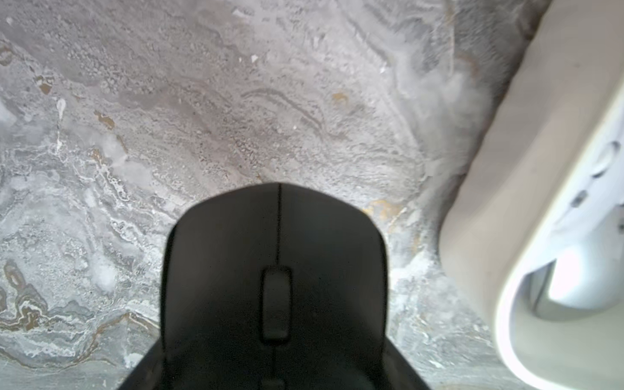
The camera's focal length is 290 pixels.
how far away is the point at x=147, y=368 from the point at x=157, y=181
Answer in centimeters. 12 cm
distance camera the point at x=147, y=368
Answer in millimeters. 62 mm
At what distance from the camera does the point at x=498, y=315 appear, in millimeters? 140 mm
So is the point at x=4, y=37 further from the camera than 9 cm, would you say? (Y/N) Y
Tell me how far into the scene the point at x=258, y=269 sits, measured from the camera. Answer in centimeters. 6 cm
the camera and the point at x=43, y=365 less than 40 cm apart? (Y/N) Y
